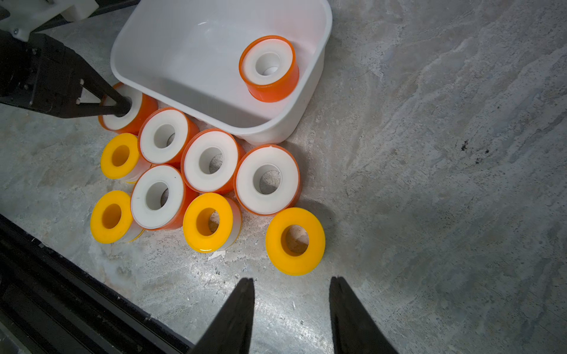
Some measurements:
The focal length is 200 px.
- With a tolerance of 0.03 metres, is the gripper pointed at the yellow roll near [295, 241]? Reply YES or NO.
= NO.
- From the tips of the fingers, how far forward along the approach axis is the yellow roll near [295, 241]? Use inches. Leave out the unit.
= 3.8
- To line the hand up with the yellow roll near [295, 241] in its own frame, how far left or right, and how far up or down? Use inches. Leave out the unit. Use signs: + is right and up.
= 0.3, -2.5
